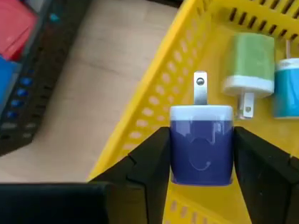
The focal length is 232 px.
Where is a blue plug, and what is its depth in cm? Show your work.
Position in the image: (202, 143)
Edges: (201, 71), (201, 185)
Apparent size = 185 − 71 = 114 px
Actual size ≈ 5.5 cm
Depth = focal length × actual size ÷ apparent size = 232 × 5.5 ÷ 114 = 11.2 cm
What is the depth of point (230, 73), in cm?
14.6
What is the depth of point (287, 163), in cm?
7.0
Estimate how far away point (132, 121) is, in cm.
11.3
